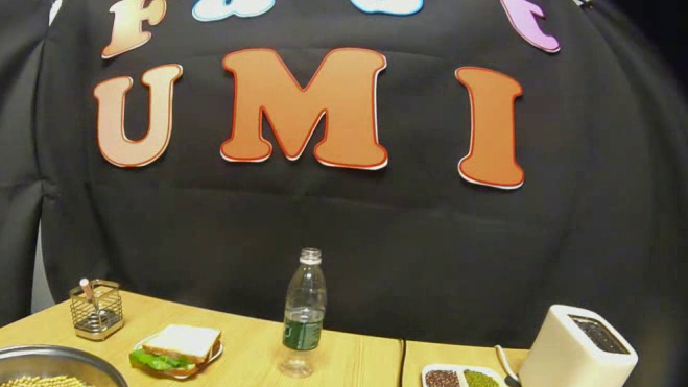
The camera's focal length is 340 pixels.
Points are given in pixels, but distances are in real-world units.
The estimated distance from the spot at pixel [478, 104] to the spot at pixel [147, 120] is 0.760m.
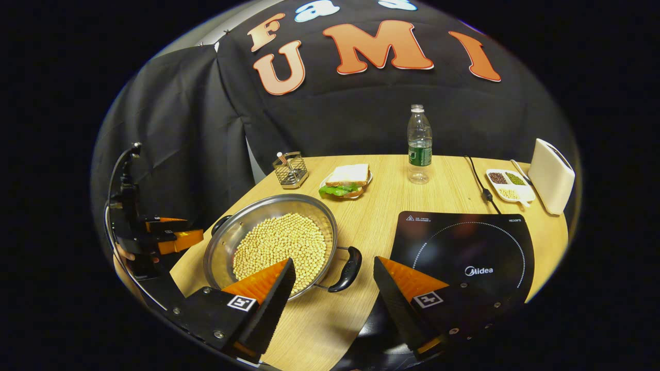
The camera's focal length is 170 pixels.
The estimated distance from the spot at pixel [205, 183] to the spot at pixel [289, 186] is 0.682m.
